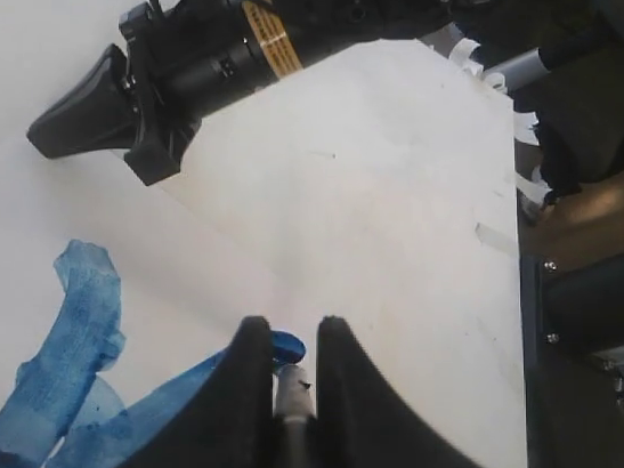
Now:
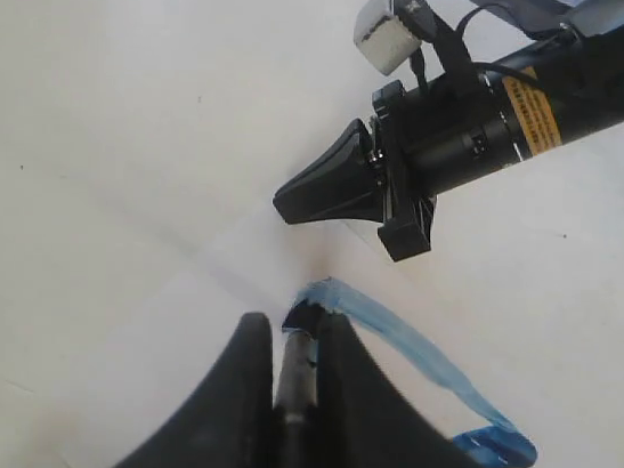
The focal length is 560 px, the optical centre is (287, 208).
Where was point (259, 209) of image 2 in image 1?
[13, 145]
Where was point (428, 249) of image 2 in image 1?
[178, 171]
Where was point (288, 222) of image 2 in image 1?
[47, 156]
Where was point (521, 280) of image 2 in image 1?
[292, 198]
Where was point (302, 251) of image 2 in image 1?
[68, 187]
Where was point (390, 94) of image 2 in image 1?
[136, 16]
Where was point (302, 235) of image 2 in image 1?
[69, 170]
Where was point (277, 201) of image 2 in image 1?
[32, 135]
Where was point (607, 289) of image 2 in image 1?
[365, 200]
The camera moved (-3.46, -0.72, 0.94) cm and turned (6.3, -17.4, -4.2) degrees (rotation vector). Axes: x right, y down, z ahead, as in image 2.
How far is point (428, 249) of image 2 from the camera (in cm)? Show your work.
Same point in image 1: (178, 171)
Lens distortion: small
Corrected for the turn = (178, 171) rotated by (-6.3, 17.4, 4.2) degrees = (350, 232)
Disparity in x = 350 − 428 = -78 px
Pixels from centre = 350 − 287 = 63 px
Depth = (focal length × move right − pixels from centre × move ahead) / disparity = (560 × (-3.46) − 63 × 0.94) / (-78) = (-1937.6 − 59.22) / (-78) = -1996.82 / (-78) = 25.6 cm
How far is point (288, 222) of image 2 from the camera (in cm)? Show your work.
Same point in image 1: (47, 156)
Lens distortion: small
Corrected for the turn = (47, 156) rotated by (-6.3, 17.4, 4.2) degrees = (233, 210)
Disparity in x = 233 − 288 = -55 px
Pixels from centre = 233 − 287 = -54 px
Depth = (focal length × move right − pixels from centre × move ahead) / disparity = (560 × (-3.46) − (-54) × 0.94) / (-55) = (-1937.6 − (-50.76)) / (-55) = -1886.84 / (-55) = 34.3 cm
